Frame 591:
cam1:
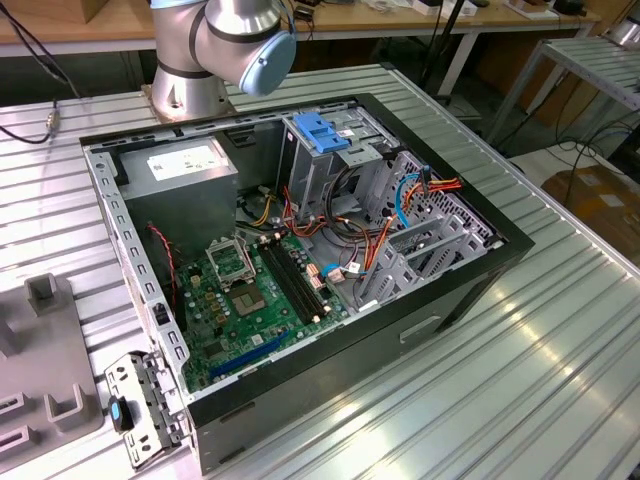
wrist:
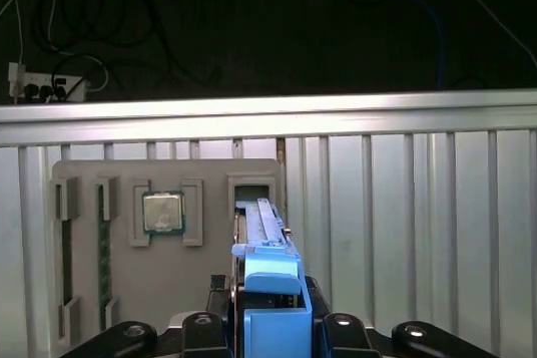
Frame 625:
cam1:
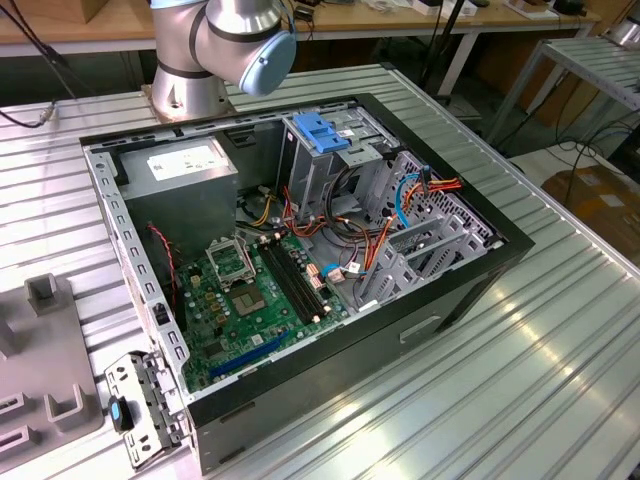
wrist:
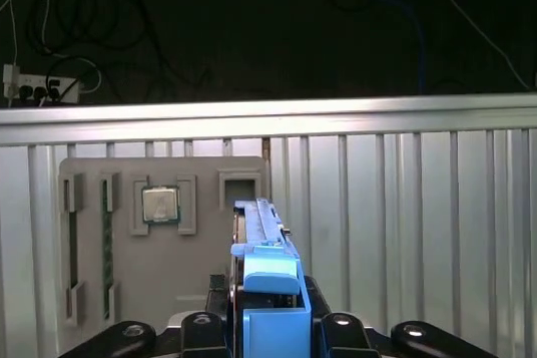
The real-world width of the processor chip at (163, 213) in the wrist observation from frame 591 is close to 36 mm.
